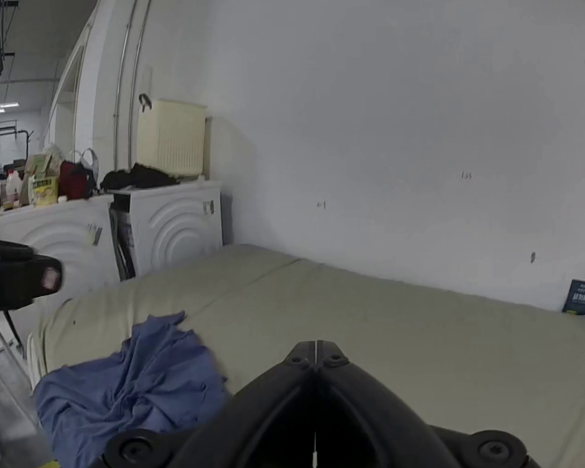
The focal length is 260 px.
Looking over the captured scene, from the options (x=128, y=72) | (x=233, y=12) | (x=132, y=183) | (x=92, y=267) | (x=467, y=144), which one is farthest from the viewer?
(x=128, y=72)

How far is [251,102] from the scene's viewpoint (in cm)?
138.1

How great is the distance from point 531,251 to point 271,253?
1.188 meters

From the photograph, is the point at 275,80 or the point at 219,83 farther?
the point at 219,83

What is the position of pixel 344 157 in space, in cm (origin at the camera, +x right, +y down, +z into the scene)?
(23.1, -34.7, 114.1)

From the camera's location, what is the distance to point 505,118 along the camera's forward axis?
708 millimetres

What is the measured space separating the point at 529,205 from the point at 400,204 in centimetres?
54.7

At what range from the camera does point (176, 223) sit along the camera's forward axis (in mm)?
1239

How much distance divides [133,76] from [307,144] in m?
1.532

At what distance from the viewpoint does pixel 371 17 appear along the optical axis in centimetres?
89.9

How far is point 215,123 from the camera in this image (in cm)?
157.8

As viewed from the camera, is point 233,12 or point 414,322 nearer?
point 414,322

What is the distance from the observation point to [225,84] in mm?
1474

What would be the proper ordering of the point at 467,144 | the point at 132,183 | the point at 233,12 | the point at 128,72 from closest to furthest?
the point at 467,144
the point at 132,183
the point at 233,12
the point at 128,72

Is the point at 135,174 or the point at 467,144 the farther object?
the point at 135,174

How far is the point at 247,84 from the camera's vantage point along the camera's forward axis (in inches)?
54.02

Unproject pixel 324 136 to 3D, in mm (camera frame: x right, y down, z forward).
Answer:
(145, -460, 1175)

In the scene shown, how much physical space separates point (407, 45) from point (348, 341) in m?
1.160

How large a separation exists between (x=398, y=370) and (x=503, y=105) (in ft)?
3.303

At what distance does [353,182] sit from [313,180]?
0.685ft

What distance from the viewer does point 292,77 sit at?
1.202 m

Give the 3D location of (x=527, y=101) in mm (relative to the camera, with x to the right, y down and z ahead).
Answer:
(884, -515, 636)

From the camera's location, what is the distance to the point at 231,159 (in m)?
1.550
